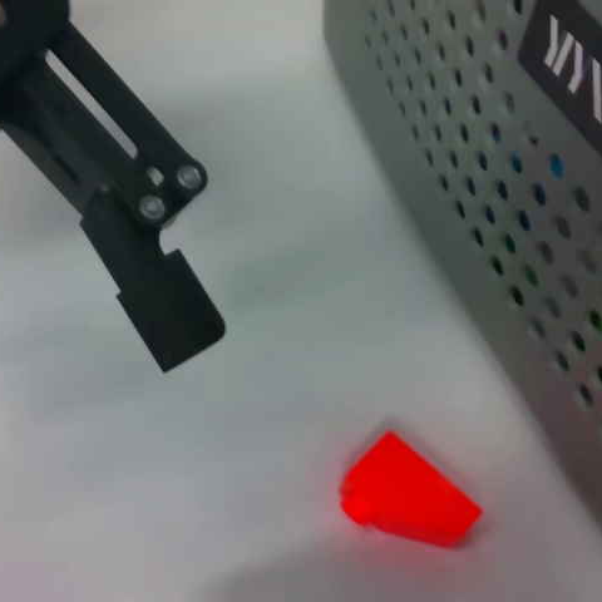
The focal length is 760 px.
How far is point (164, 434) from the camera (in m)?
0.222
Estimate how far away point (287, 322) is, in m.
0.239
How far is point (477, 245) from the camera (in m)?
0.213
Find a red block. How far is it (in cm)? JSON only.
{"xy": [409, 491], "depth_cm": 20.0}
